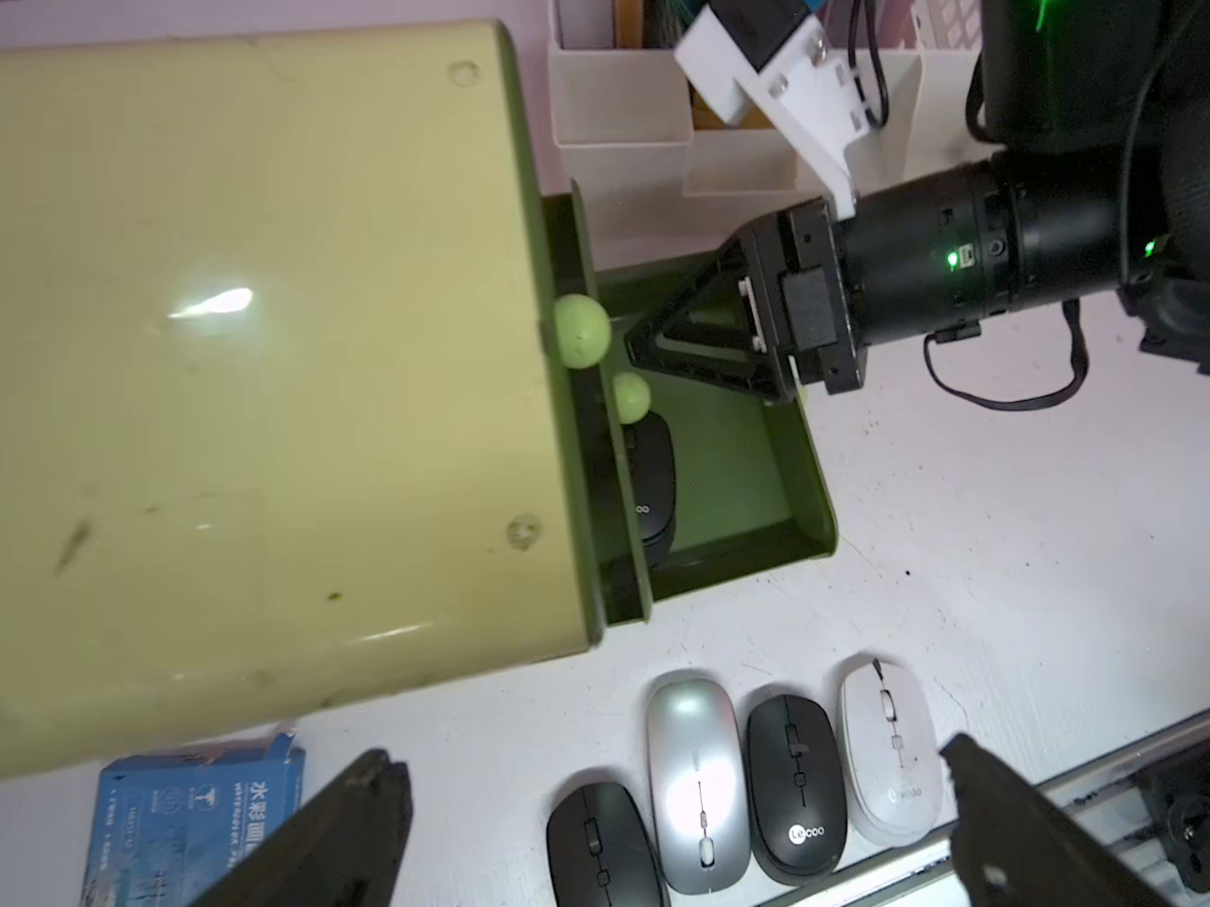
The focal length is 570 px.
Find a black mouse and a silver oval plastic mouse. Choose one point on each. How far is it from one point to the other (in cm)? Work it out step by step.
Black mouse: at (609, 884), depth ≈ 31.3 cm
Silver oval plastic mouse: at (694, 747), depth ≈ 33.9 cm
Gap across the image ≈ 7.6 cm
Depth gap = 33.9 - 31.3 = 2.6 cm
Straight-line distance = √(gap across the image² + depth gap²) = √(7.6² + 2.6²) = 8.0 cm
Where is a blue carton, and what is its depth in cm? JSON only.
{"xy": [190, 806], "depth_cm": 31.0}
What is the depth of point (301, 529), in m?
0.141
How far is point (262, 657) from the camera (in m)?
0.137
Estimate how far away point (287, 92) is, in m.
0.165
